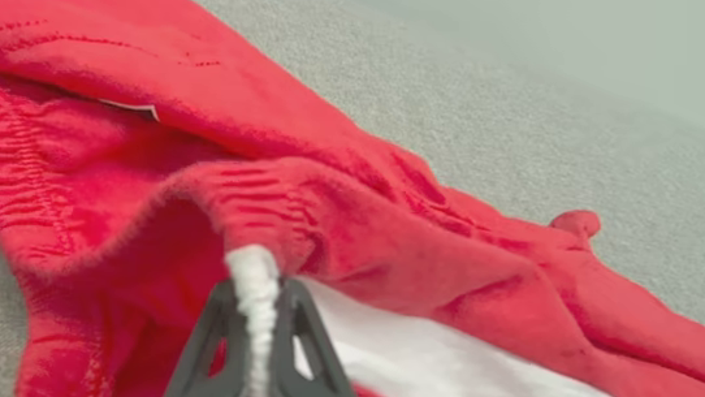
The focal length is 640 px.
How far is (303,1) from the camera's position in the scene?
38.4cm

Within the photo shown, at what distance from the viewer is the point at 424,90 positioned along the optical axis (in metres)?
0.36

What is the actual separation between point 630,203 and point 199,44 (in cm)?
25.8

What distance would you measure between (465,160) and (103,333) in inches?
8.42

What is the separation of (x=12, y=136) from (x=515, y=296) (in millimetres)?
141

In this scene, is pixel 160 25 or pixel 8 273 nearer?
pixel 8 273

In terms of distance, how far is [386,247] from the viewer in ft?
0.44

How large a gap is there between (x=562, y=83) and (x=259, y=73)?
1.094ft

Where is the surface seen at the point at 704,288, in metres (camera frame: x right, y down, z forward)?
(0.174, 0.046, 0.345)

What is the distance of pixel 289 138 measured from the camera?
18.6 centimetres

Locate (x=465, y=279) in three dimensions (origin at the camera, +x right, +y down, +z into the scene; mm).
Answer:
(27, 20, 159)

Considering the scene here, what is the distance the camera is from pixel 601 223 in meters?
0.34

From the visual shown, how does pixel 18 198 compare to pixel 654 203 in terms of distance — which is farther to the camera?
pixel 654 203

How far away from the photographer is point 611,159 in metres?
0.42

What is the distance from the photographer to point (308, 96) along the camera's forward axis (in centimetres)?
23.6

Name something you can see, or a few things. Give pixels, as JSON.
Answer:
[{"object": "gathered elastic waistband", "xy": [266, 199]}]

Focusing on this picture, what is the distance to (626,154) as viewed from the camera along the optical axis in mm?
442
